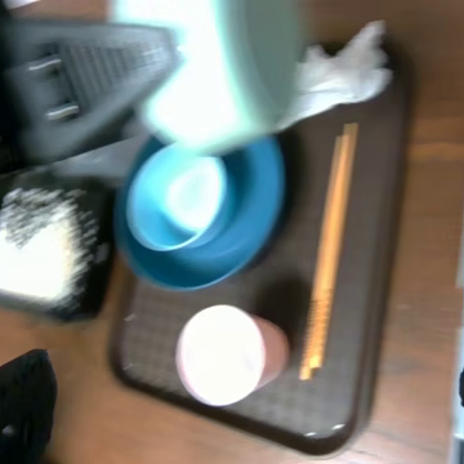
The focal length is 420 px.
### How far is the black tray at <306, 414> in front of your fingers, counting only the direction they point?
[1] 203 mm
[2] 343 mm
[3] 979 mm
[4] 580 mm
[1] 203 mm

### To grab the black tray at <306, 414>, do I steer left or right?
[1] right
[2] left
[1] right

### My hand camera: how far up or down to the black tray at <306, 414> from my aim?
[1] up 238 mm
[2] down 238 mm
[2] down 238 mm

